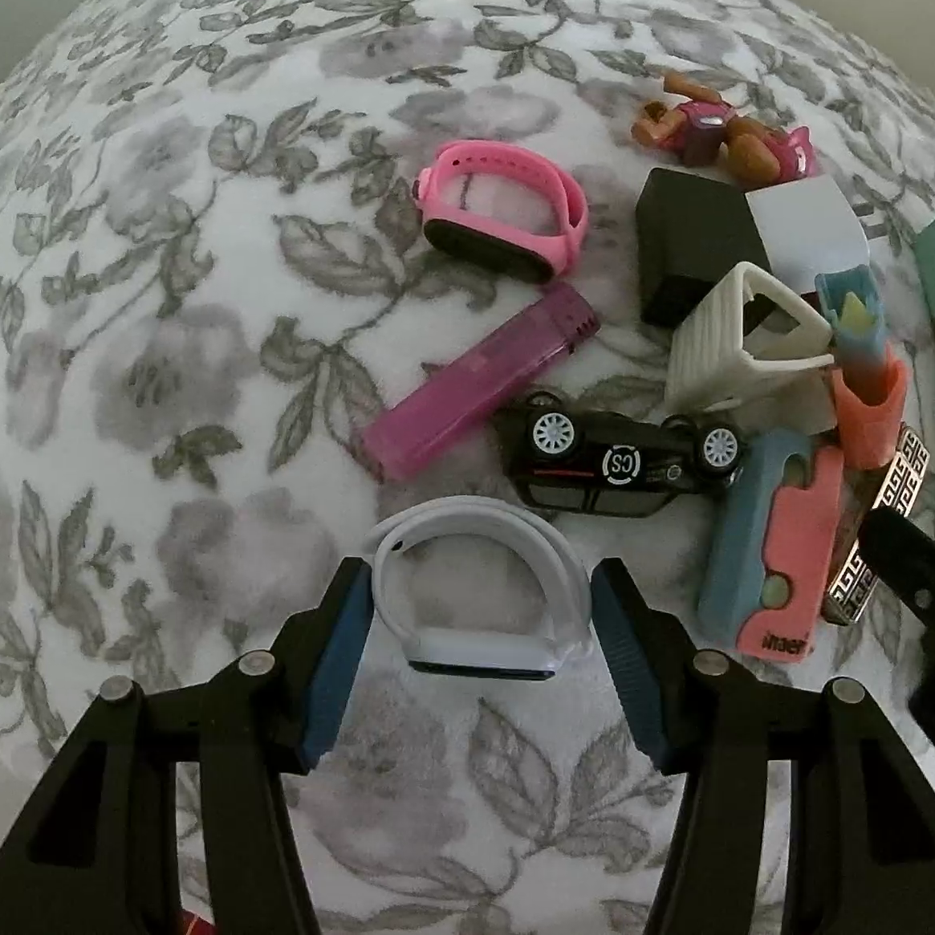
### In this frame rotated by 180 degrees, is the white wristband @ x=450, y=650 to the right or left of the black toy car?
right

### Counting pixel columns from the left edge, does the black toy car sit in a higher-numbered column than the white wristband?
yes

